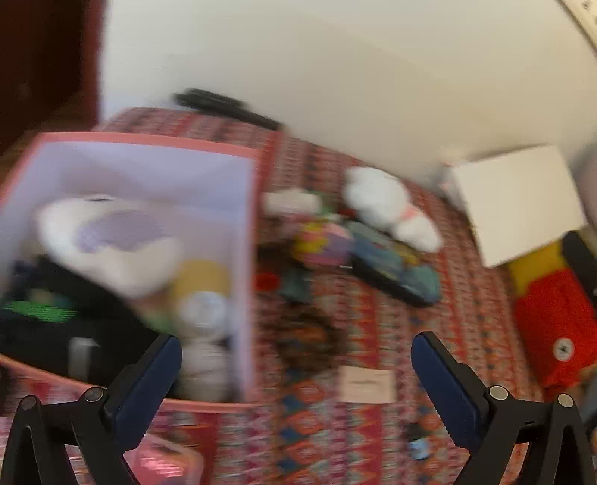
Q1. Could you estimate how far the spot at [66, 182] is from the camera?
A1. 31.6 cm

Q2. How far does the camera sit from the spot at [290, 318]?
A2. 36.4 cm

Q3. What is the distance between the spot at [66, 182] and the spot at [382, 62], measured point to point?
A3. 69.9 cm

Q4. The spot at [449, 248] is how far from the camera?
A4. 60.3 cm

